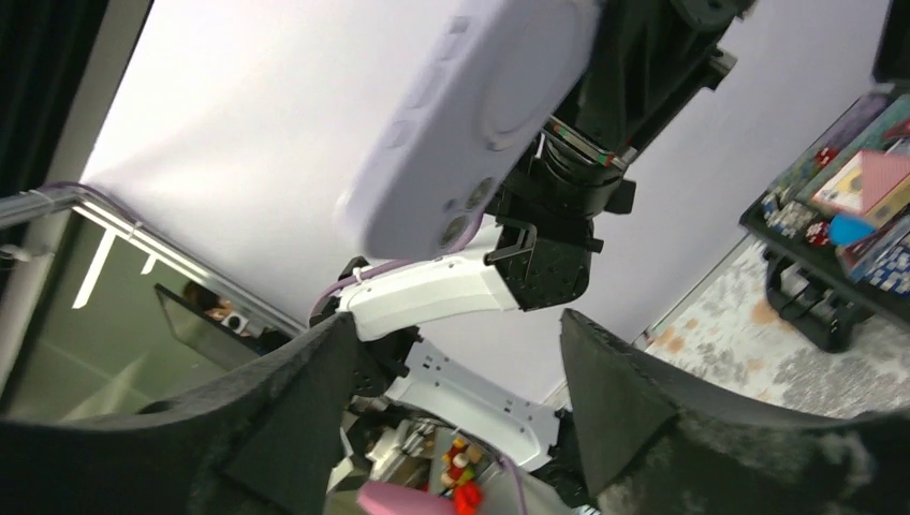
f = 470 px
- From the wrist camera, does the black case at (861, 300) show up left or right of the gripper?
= right
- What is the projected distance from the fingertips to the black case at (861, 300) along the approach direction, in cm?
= 16
